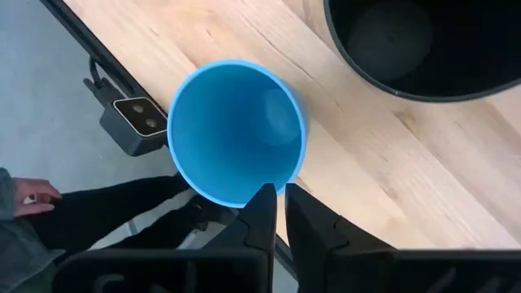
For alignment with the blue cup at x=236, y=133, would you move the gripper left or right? left
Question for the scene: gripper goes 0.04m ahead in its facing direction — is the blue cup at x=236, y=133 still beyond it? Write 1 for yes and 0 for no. 1
